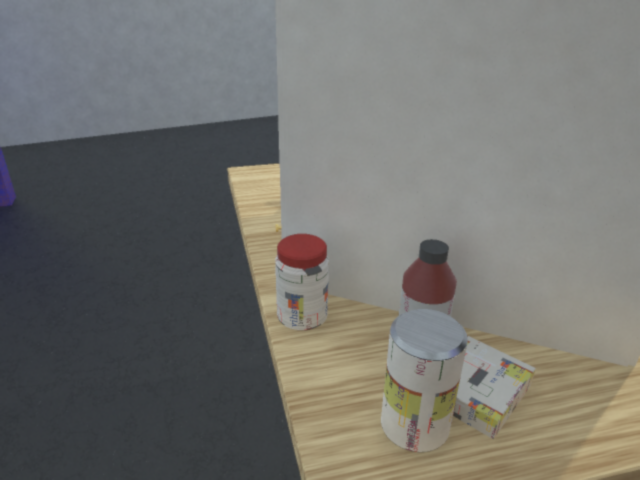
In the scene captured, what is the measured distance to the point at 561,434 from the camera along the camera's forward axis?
0.518 meters

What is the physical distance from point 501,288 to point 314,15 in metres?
0.360

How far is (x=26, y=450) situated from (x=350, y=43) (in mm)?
1288

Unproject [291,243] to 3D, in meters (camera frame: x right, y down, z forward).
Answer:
(-0.033, 0.004, 0.616)

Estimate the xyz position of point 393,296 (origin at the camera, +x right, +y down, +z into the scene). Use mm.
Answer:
(92, 71, 672)

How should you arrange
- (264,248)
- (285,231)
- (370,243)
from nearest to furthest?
(370,243), (285,231), (264,248)

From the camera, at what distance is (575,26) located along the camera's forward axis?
0.464 m

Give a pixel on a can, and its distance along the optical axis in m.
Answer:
(422,379), 0.448 m

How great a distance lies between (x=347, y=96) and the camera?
22.44 inches

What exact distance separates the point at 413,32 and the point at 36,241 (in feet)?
6.784

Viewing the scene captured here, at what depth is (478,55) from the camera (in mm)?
504

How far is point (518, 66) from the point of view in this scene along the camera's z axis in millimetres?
496

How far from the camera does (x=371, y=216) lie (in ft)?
2.063

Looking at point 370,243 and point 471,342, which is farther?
point 370,243

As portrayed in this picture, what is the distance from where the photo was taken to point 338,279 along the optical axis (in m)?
0.691

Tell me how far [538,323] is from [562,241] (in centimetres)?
11.0

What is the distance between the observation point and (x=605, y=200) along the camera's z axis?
52.4 centimetres

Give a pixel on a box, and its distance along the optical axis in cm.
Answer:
(490, 387), 53.4 cm

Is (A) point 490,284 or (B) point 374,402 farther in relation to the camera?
(A) point 490,284
